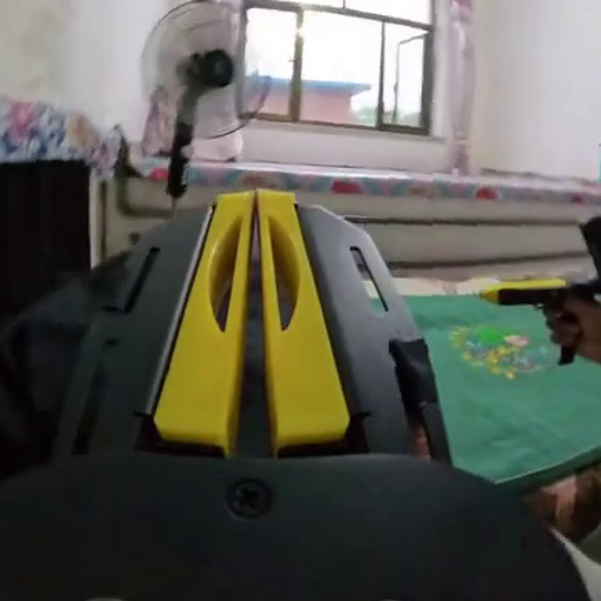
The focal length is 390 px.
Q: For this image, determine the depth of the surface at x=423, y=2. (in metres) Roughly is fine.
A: 3.35 metres
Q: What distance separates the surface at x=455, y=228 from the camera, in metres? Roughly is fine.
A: 2.26 metres
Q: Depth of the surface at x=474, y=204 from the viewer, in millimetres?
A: 2231 millimetres
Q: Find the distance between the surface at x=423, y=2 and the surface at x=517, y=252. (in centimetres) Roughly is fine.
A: 307 centimetres
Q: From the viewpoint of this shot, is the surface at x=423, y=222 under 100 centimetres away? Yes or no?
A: no
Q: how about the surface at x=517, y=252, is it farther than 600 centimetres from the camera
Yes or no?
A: no
